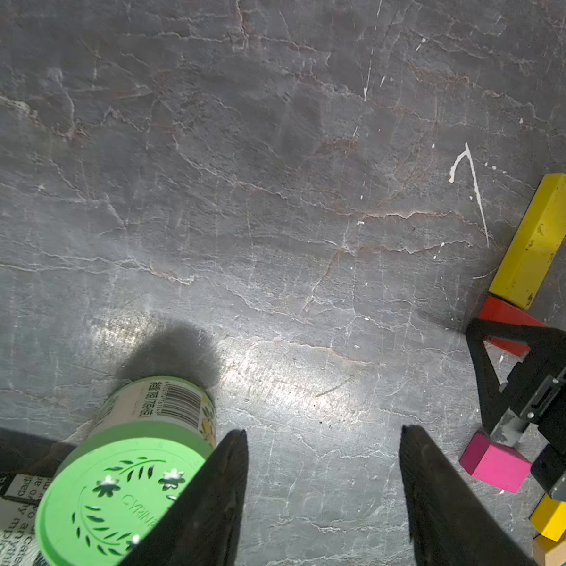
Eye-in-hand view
What is the Euclidean distance from the gripper fingertips to the short yellow block at (x=553, y=513)? No need to be exact.
=> 0.33m
Determine the lateral and vertical displacement of the end effector required to align it with the short pink block at (x=494, y=462) in the gripper's own frame. No need to be exact.
=> 0.13m right, 0.15m down
What forward distance along the gripper's axis separates the fingertips from the short pink block at (x=494, y=462)? No need to be exact.
=> 0.10m
